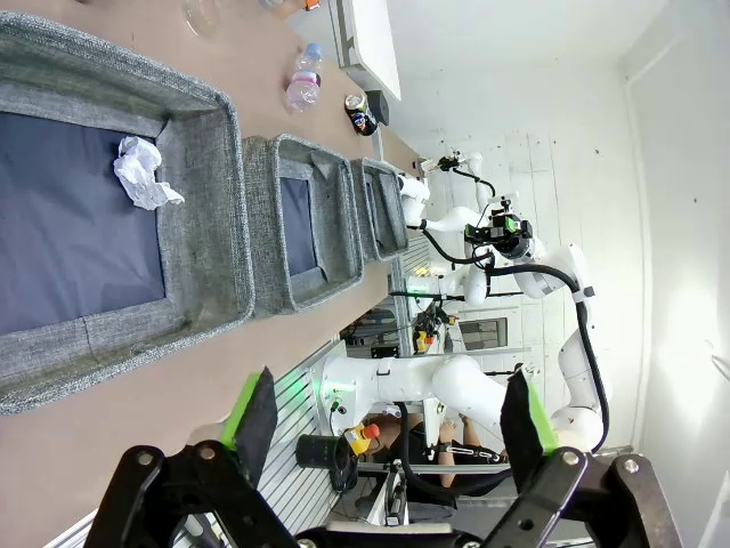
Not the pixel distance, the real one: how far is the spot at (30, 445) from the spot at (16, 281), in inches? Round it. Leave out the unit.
5
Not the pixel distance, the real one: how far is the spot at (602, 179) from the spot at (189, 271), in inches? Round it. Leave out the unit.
149
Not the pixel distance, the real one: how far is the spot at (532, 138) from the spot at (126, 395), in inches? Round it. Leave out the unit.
149
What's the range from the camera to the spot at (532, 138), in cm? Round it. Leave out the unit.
342
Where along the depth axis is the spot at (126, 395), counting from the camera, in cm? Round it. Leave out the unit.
32
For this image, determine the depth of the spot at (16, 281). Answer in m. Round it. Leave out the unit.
0.22
